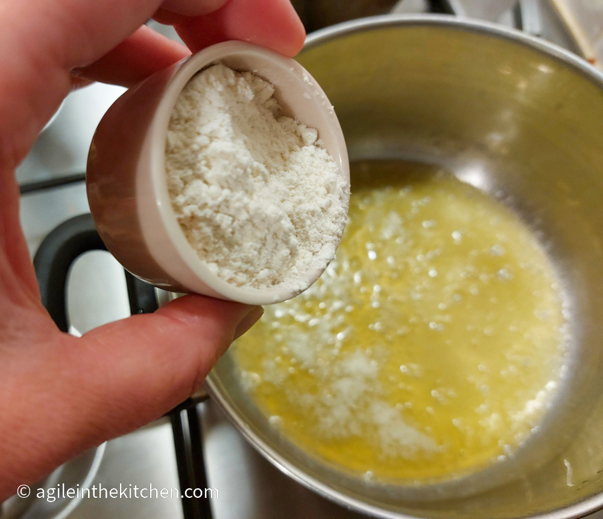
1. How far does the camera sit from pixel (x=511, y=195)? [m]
about 0.262 m
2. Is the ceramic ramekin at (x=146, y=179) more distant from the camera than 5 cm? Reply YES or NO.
YES
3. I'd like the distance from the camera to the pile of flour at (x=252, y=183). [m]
about 0.111 m
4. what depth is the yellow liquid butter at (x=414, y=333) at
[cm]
about 22.1 cm
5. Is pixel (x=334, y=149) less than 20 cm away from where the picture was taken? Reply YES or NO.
YES
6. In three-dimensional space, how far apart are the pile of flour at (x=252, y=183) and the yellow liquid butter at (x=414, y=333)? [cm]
about 13.3 cm
